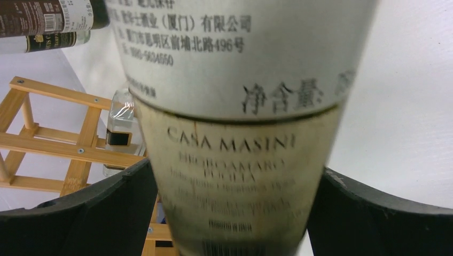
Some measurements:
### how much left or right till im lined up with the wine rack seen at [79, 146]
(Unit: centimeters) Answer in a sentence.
I'd say 21.6 cm left.

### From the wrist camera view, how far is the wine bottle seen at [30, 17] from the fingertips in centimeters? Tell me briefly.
36.1 cm away.

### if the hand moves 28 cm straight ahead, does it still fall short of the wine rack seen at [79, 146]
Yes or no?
No

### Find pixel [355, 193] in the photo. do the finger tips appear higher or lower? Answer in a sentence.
The finger tips are higher in the photo.

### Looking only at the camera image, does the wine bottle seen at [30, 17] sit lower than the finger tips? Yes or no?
No.

